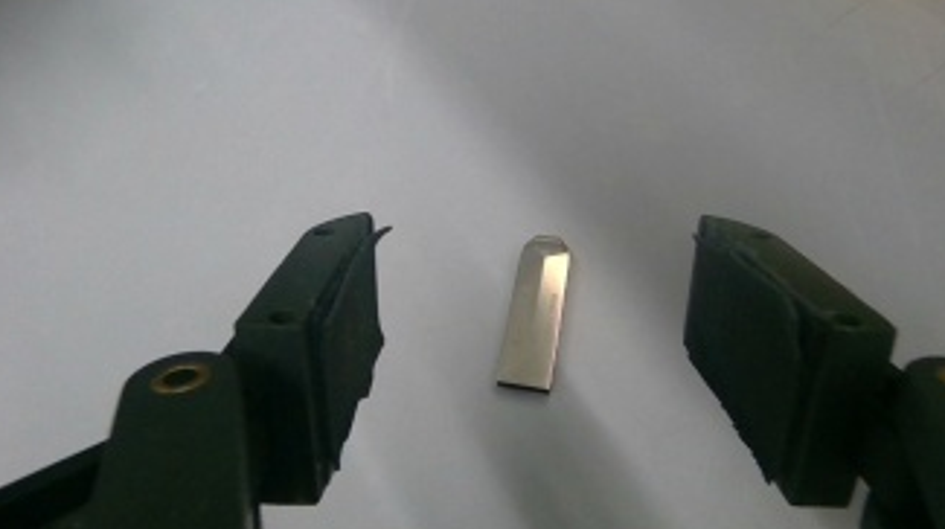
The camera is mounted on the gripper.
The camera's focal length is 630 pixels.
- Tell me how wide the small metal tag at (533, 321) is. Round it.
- 1 cm.
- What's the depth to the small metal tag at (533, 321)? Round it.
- 15 cm.
